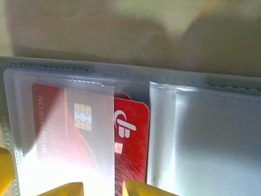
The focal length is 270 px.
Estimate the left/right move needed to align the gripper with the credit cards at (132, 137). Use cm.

1.1 centimetres to the right or so.

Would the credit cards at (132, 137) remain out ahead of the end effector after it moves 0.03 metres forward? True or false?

false

